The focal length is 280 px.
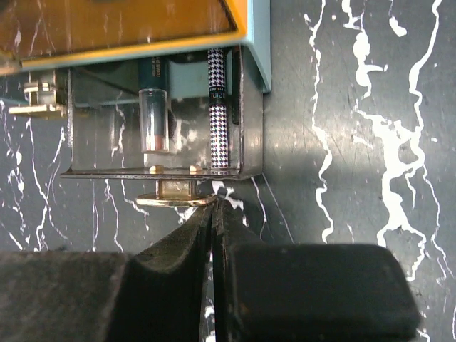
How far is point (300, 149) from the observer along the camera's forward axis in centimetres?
16.3

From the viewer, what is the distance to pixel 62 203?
0.679 feet

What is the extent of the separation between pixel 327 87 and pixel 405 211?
81 millimetres

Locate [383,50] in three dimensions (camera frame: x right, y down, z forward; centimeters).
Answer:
(8.4, -6.7, 15.1)

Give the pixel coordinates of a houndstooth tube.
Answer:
(218, 114)

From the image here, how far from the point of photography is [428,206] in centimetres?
14.8

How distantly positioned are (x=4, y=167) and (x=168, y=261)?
0.737ft

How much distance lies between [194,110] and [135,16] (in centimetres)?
9.0

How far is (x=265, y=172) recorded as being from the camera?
169mm

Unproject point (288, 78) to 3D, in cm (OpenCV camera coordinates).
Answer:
(3.5, -5.6, 16.4)

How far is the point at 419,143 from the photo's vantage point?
148 mm

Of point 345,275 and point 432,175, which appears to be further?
point 432,175

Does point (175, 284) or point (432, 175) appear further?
point (432, 175)

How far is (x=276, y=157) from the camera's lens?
0.548 ft

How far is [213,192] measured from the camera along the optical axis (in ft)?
0.582

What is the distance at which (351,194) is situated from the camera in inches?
6.19

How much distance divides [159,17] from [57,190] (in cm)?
17.1

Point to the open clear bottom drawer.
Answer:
(160, 117)

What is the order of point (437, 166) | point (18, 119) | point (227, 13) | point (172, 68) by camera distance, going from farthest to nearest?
point (18, 119)
point (172, 68)
point (437, 166)
point (227, 13)
